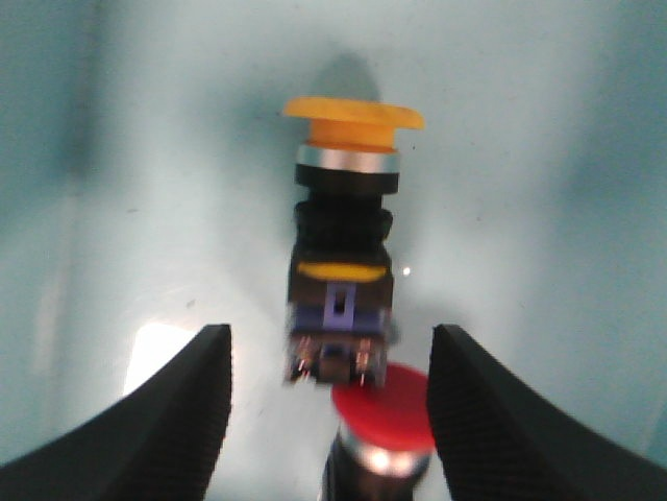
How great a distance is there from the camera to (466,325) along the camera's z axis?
188 millimetres

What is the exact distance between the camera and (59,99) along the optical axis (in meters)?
0.149

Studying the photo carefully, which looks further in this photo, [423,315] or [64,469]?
[423,315]

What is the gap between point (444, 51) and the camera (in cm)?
16.5

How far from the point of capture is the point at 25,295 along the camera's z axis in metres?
0.156

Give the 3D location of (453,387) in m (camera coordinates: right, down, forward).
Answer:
(0.024, 0.028, 0.098)

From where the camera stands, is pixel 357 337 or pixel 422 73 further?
pixel 422 73

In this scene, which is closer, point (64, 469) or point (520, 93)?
point (64, 469)

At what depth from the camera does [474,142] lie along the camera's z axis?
6.80 inches

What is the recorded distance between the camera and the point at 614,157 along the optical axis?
0.175m

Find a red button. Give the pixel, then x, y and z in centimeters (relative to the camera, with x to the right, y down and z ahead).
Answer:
[380,421], at (1.5, 5.3, 14.8)

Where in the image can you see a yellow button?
[343, 252]

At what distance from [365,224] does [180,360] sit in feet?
0.215

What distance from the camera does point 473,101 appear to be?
0.169 m

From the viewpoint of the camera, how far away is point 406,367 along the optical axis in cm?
16.6

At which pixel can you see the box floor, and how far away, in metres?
[542,157], 0.175 metres

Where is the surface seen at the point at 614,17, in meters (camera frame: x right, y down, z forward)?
(0.090, -0.070, 0.164)

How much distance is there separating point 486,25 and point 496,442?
0.132m

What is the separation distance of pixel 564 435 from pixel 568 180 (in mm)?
124

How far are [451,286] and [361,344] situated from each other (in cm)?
5.3
